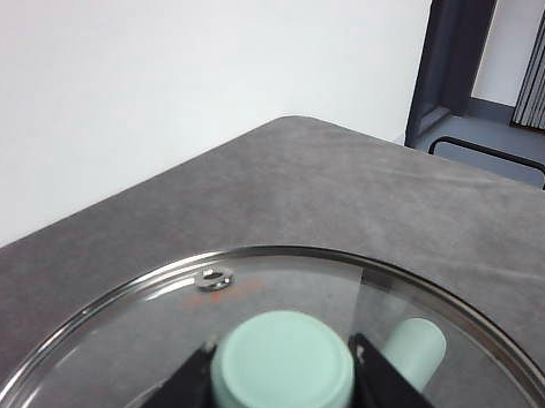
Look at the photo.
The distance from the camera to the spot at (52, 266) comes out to 51.0 centimetres.
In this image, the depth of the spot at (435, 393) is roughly 37.0 centimetres.
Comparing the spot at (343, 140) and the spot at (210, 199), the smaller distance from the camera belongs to the spot at (210, 199).
